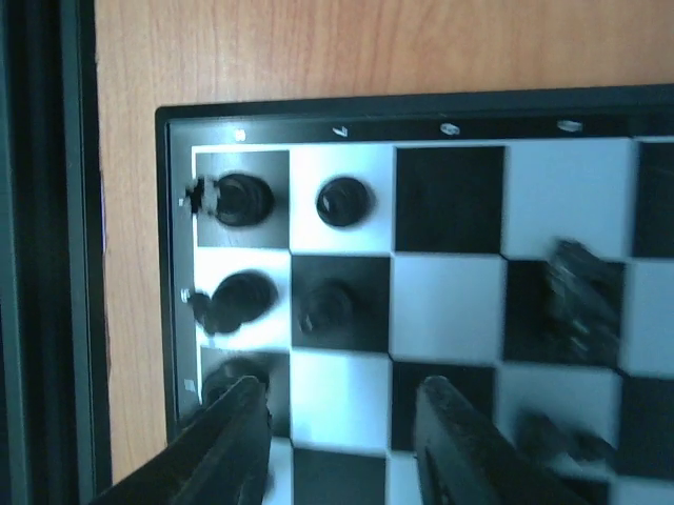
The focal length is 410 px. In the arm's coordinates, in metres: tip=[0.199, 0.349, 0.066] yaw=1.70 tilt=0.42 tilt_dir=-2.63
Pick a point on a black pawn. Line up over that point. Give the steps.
Black pawn: pixel (342, 202)
Spot straight below the gripper: (359, 355)
Gap right in the picture ~ -0.005 m
Gap up in the picture ~ 0.046 m
Picture right, in the arm's axes = (cos(yaw), sin(yaw)) = (cos(1.70), sin(1.70)) = (-0.129, 0.992)
Picture up, in the arm's axes = (-sin(yaw), cos(yaw)) = (-0.992, -0.129)
Move = gap right * picture right + gap up * picture up = -0.005 * (-0.129, 0.992) + 0.046 * (-0.992, -0.129) = (-0.045, -0.011) m
Goal = tip + move = (0.199, 0.349) + (-0.045, -0.011) = (0.154, 0.338) m
Distance to move = sqrt((-0.045)**2 + (-0.011)**2) = 0.046 m
Lined up to begin with (within 0.02 m)? 0.046 >= 0.02, so no
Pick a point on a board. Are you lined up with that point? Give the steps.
Board: pixel (476, 192)
Spot straight below the gripper: (359, 355)
Gap right in the picture ~ 0.033 m
Gap up in the picture ~ 0.050 m
Picture right, in the arm's axes = (cos(yaw), sin(yaw)) = (cos(1.70), sin(1.70)) = (-0.129, 0.992)
Picture up, in the arm's axes = (-sin(yaw), cos(yaw)) = (-0.992, -0.129)
Move = gap right * picture right + gap up * picture up = 0.033 * (-0.129, 0.992) + 0.050 * (-0.992, -0.129) = (-0.054, 0.026) m
Goal = tip + move = (0.199, 0.349) + (-0.054, 0.026) = (0.145, 0.375) m
Distance to move = sqrt((-0.054)**2 + 0.026**2) = 0.060 m
Lined up (within 0.02 m)? 0.060 >= 0.02, so no
